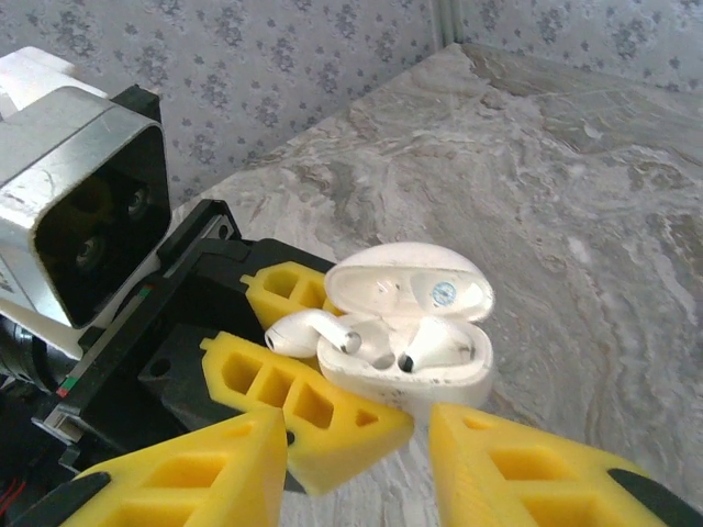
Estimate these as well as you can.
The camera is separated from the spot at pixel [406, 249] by one hundred twenty millimetres.
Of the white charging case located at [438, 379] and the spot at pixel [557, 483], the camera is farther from the white charging case located at [438, 379].
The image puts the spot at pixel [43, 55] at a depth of one hundred fourteen millimetres.
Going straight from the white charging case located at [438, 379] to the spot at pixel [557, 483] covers forty-seven millimetres.
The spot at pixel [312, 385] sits one hundred twenty-two millimetres from the camera.
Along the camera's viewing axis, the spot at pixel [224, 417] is one hundred eleven millimetres out.
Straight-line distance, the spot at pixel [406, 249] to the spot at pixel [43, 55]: one hundred eleven millimetres.
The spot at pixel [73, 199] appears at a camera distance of eighty-two millimetres.
